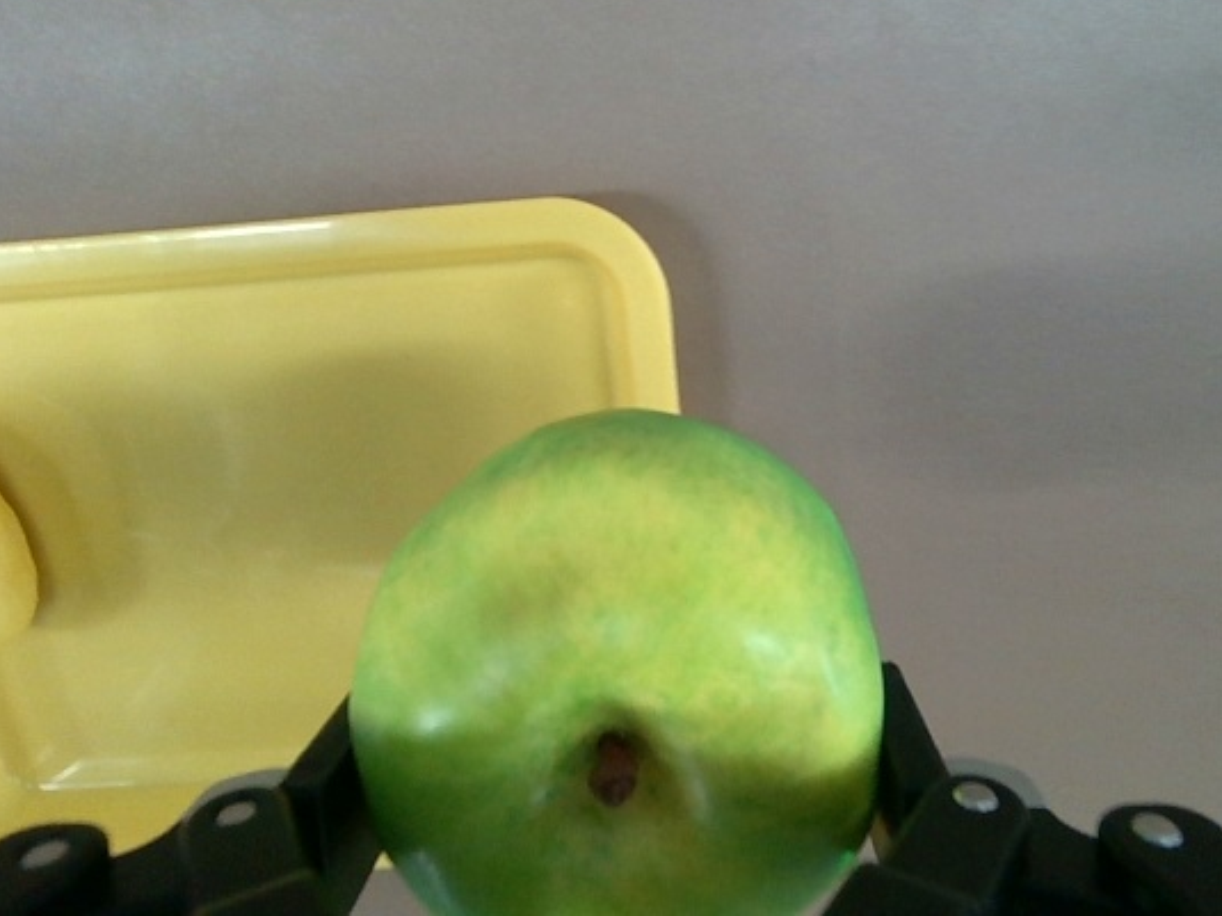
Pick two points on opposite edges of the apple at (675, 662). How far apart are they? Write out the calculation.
Real size ≈ 7.4 cm
Opposite edges: (357, 662), (878, 662)
Size in pixels = 878 - 357 = 521 px
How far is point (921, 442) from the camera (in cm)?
33.0
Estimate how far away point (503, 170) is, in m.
0.304
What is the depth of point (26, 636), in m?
0.362
